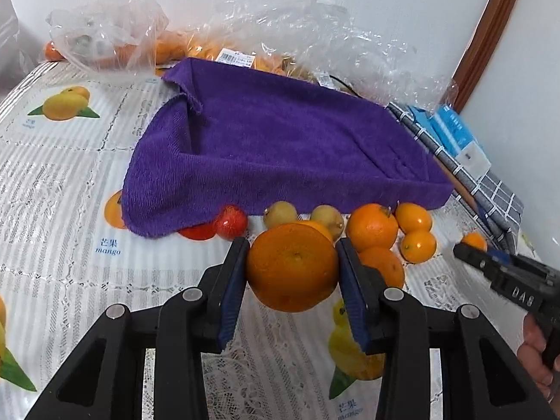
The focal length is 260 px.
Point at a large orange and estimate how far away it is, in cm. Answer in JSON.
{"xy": [292, 265], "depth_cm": 9.5}
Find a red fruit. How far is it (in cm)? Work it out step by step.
Position in the image: (231, 225)
Edges: (222, 236), (241, 209)
Span in the image = √((241 - 222)² + (236 - 209)²) = 33 px
Real span ≈ 2.2 cm
Depth = focal length · real span / span in the image = 260 · 2.2 / 33 = 17.3 cm
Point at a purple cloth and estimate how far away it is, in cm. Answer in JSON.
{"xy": [252, 140], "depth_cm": 26.3}
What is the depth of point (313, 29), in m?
0.45
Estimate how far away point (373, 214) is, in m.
0.20
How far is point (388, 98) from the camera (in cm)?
49.8
